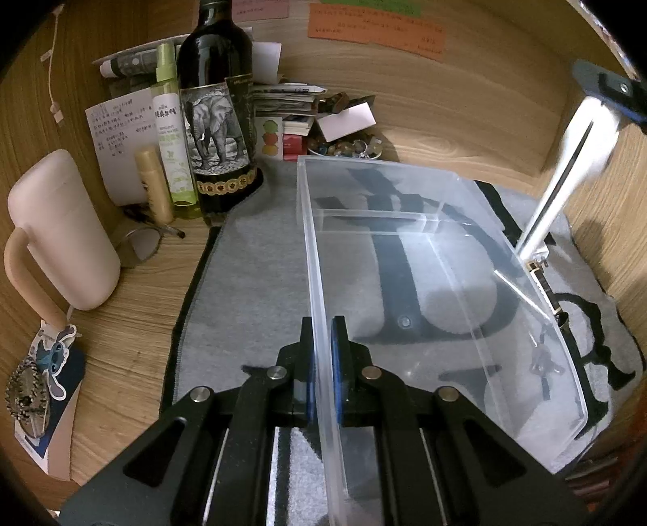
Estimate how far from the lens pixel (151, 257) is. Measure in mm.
230 mm
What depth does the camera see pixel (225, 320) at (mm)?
181 mm
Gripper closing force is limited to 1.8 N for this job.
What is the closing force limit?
1.8 N
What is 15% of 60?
15% of 60 is 9.
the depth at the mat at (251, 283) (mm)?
206 mm
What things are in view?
A clear plastic bin, a grey mat, a dark bottle, a green spray bottle, a pink tumbler with a handle, papers and a black gripper are in view.
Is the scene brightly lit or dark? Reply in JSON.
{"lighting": "brightly lit"}
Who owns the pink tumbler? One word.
Unknown
